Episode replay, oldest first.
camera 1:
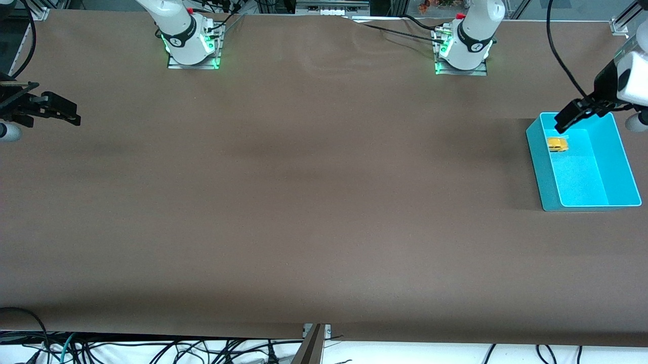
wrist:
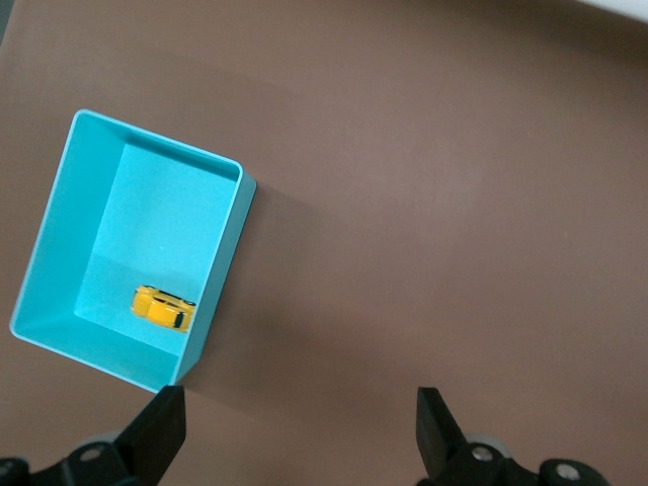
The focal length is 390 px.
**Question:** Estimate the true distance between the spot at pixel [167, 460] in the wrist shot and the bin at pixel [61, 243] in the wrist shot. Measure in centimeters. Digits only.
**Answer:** 53.6

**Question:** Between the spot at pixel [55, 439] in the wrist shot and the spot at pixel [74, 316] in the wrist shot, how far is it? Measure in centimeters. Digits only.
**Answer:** 21.2

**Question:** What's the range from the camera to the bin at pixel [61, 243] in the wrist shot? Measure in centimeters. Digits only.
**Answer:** 55.4

